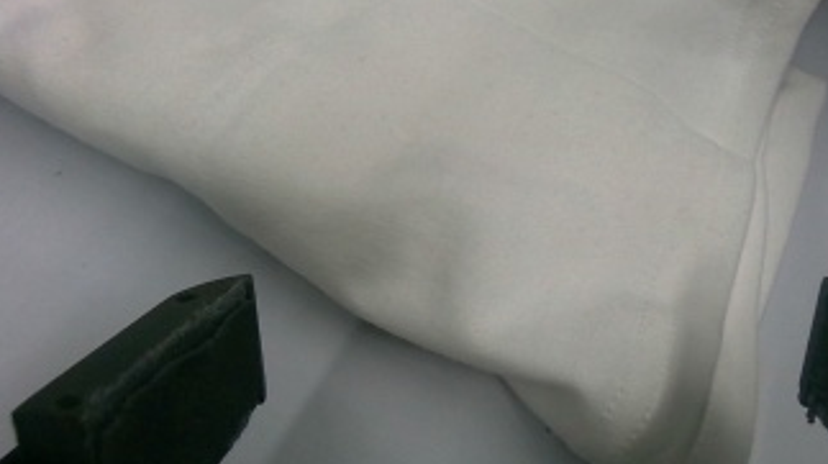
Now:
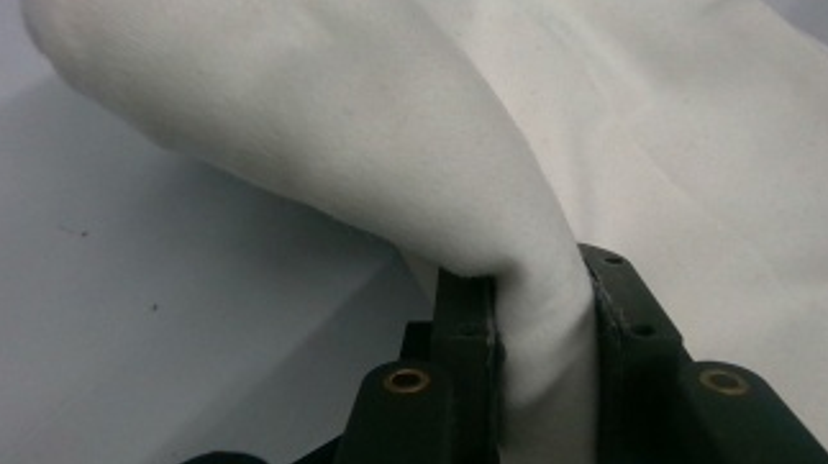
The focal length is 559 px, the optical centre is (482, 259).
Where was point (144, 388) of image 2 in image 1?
[56, 232]
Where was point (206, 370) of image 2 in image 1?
[105, 213]
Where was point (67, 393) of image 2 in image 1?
out of view
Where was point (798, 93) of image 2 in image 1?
out of view
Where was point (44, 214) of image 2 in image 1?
out of view
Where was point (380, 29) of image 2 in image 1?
out of view
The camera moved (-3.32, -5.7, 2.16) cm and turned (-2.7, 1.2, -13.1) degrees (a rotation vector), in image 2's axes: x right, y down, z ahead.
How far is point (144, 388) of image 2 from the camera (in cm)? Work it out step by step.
Same point in image 1: (56, 232)
Lens distortion: small
With the camera's turn undone = (56, 232) rotated by (2.7, -1.2, 13.1) degrees = (55, 105)
Shift in y = 105 - 388 = -283 px
Pixels from centre = 105 - 259 = -154 px
Depth = (focal length * move down - pixels from centre * move ahead) / shift = (559 * (-5.7) - (-154) * 2.16) / (-283) = (-3186.3 - (-332.64)) / (-283) = -2853.66 / (-283) = 10.1 cm
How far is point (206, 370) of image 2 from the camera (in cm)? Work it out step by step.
Same point in image 1: (105, 213)
Lens distortion: small
With the camera's turn undone = (105, 213) rotated by (2.7, -1.2, 13.1) degrees = (108, 98)
Shift in y = 98 - 370 = -272 px
Pixels from centre = 98 - 259 = -161 px
Depth = (focal length * move down - pixels from centre * move ahead) / shift = (559 * (-5.7) - (-161) * 2.16) / (-272) = (-3186.3 - (-347.76)) / (-272) = -2838.54 / (-272) = 10.4 cm
